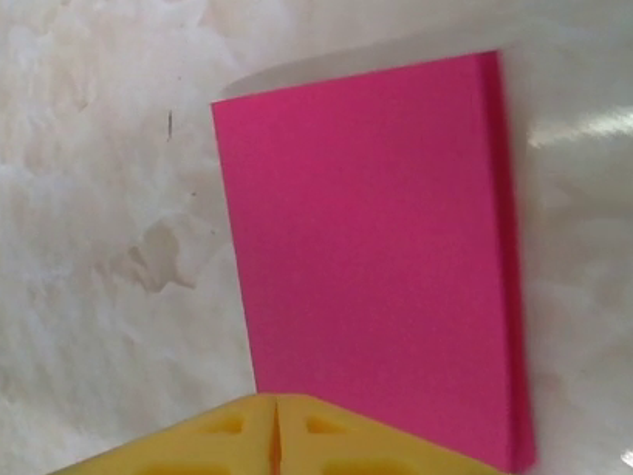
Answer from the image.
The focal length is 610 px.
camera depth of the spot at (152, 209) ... 23.4 cm
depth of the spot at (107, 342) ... 28.8 cm
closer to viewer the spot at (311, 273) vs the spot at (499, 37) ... the spot at (499, 37)
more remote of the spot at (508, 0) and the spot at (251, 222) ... the spot at (251, 222)
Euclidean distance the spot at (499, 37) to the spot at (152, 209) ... 15.1 cm
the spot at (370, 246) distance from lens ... 16.1 cm
